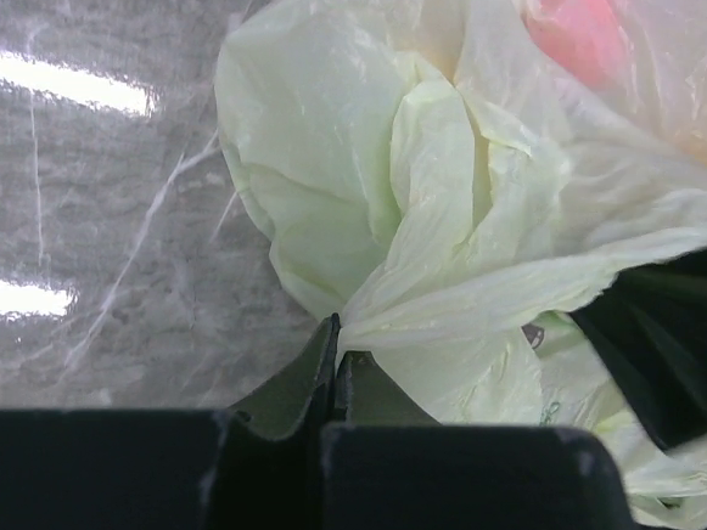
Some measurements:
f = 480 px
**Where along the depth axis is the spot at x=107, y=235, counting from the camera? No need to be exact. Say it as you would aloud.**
twenty-two centimetres

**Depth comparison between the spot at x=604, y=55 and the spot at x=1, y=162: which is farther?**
the spot at x=604, y=55

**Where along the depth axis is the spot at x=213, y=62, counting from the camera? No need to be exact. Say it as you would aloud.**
twenty-two centimetres

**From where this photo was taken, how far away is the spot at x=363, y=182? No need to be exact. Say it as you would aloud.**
twenty centimetres

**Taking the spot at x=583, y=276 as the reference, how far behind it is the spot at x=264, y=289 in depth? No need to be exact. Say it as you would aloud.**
seven centimetres

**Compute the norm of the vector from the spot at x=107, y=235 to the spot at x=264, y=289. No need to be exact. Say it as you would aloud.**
eight centimetres

